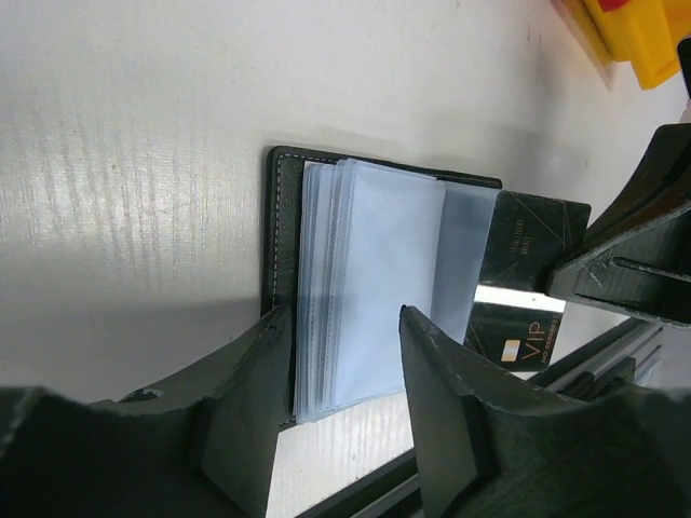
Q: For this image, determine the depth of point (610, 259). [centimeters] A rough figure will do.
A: 19 cm
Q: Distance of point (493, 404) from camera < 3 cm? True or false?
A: false
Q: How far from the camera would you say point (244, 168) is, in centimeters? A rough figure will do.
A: 13 cm
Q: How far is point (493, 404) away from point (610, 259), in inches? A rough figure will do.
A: 7 in
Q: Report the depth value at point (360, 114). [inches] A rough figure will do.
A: 7 in
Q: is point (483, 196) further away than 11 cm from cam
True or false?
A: true
